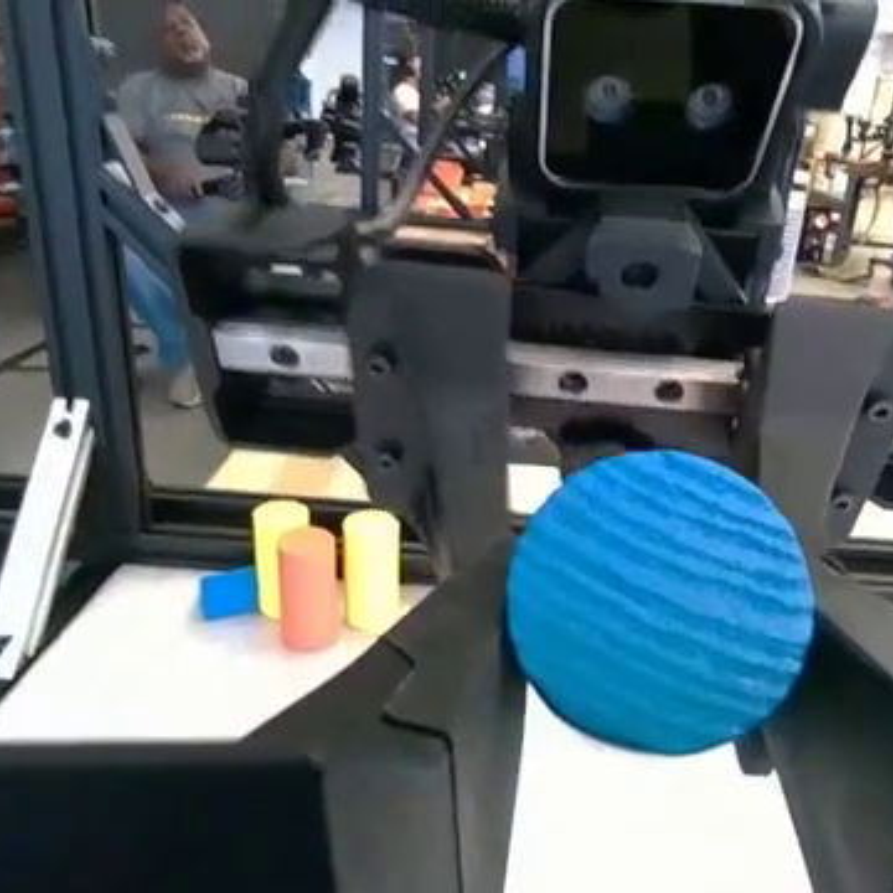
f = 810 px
<question>Give me the width of the blue block at pixel <658, 574>, please. Answer in millimetres.</question>
<answer>~30mm</answer>
<question>Could you work out the distance between the cylinder at pixel <306, 559> and the blue block at pixel <658, 574>? Answer in millimetres.</question>
<answer>~362mm</answer>
<question>What's the camera depth reading for the cylinder at pixel <306, 559>? Answer in millimetres.</question>
<answer>~411mm</answer>
